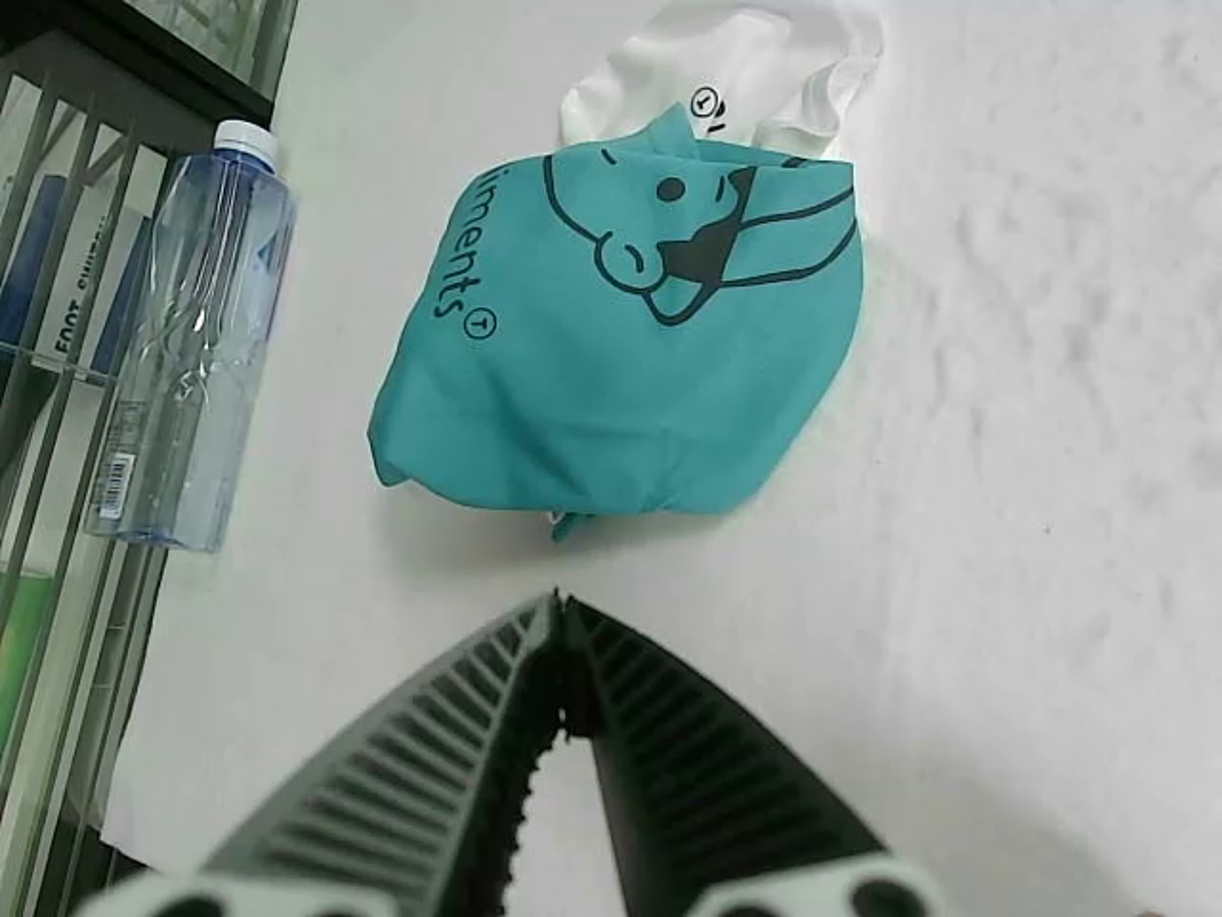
Input: Determine the vector, in centimeters, from the camera's origin to the bottle, with components along x right, y down, z forward.
Output: [-21.3, -12.6, 47.2]
